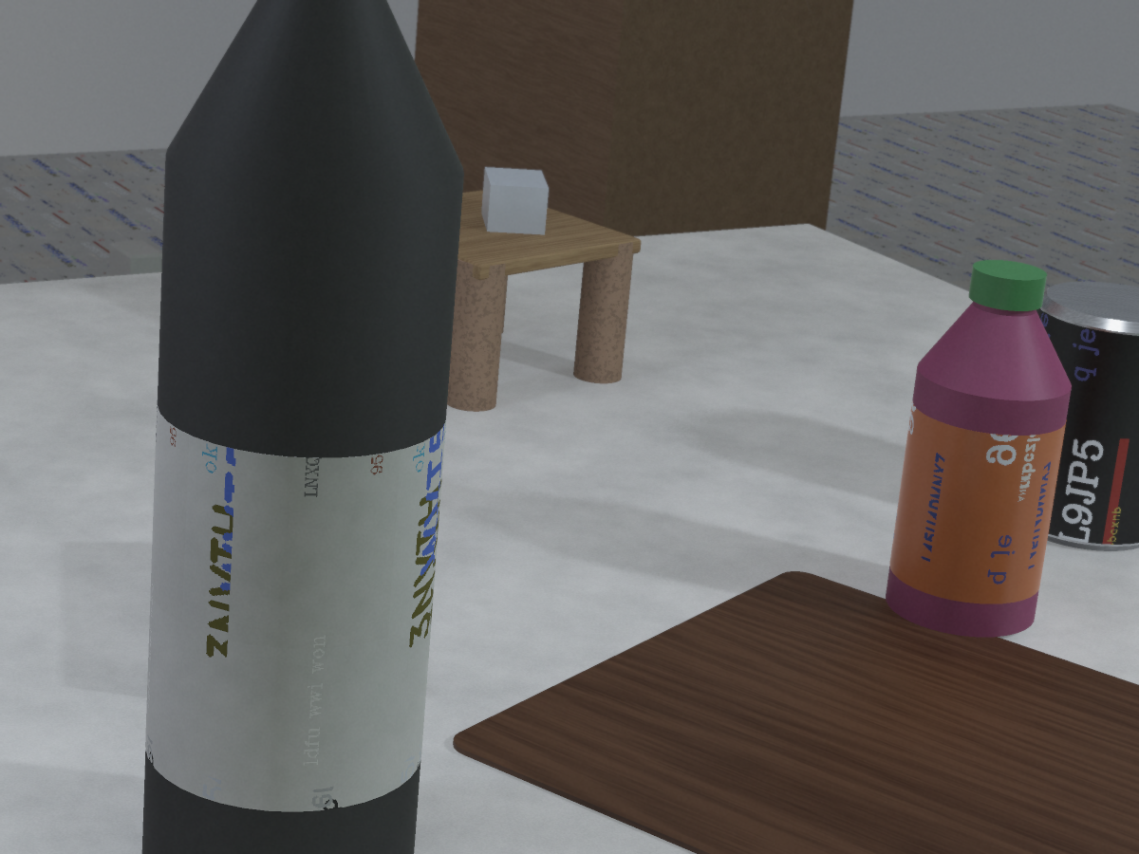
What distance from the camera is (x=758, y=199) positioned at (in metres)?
4.120

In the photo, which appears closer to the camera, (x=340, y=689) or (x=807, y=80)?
(x=340, y=689)

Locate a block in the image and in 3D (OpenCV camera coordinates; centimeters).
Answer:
(514, 200), at (-2.8, -11.7, 128.6)

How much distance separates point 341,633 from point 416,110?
0.157 metres

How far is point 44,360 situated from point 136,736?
43.2 centimetres

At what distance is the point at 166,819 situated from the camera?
77.5cm

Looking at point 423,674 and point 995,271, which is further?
point 995,271

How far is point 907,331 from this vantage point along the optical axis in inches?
57.52

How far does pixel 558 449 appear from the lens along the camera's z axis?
121.2 cm

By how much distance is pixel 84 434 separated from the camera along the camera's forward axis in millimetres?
1175

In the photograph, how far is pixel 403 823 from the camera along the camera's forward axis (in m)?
0.789

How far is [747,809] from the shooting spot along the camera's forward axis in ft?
2.844

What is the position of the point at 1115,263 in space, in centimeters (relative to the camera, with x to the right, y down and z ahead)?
(117.2, -35.1, 533.4)

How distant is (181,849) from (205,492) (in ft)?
0.393

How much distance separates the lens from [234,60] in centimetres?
71.2

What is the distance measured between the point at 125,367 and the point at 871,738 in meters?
0.506

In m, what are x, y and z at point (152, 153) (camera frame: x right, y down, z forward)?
(-0.928, -0.609, 5.529)

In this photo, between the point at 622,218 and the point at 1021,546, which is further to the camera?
the point at 622,218
